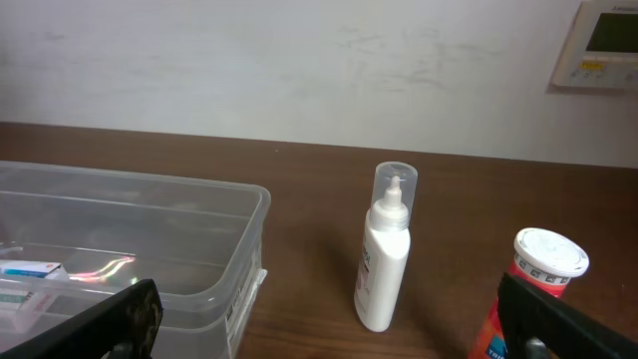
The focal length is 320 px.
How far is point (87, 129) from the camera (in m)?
0.650
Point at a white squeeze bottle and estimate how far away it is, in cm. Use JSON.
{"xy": [386, 237], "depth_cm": 23.6}
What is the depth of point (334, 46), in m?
0.546
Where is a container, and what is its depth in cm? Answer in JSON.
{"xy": [130, 227], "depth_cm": 32.4}
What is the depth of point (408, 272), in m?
0.342
